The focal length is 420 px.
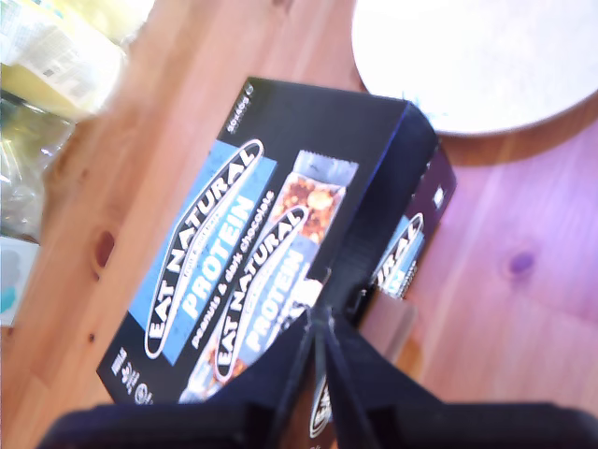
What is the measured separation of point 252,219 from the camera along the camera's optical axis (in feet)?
0.801

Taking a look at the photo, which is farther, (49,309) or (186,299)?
(49,309)

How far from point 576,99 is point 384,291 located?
0.160 m

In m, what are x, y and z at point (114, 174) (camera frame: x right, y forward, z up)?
(-0.214, 0.475, 0.062)

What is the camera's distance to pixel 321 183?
0.725 feet

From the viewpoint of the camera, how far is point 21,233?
0.497 m

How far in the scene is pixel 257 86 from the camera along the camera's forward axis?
28.6 cm

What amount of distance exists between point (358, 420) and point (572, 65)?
29.5 cm

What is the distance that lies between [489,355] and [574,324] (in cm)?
5.3

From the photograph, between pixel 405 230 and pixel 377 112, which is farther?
pixel 405 230

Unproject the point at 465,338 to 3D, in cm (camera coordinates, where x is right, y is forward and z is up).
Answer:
(10.5, 27.8, -7.1)

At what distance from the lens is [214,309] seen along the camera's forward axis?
24.0cm

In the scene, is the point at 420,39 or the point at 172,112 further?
the point at 172,112

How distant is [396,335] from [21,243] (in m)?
0.456

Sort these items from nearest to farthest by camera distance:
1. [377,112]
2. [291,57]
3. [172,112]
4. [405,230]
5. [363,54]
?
[377,112]
[405,230]
[363,54]
[291,57]
[172,112]

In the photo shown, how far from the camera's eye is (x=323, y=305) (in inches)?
8.12

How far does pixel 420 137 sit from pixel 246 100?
127 millimetres

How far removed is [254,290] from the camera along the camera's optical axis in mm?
226

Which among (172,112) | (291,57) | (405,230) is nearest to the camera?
(405,230)

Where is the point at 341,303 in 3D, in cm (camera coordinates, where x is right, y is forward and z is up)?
(1.8, 21.5, -3.8)

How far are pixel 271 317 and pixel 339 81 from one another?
0.236m

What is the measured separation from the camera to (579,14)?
0.283 metres

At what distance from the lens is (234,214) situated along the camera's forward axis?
10.03 inches
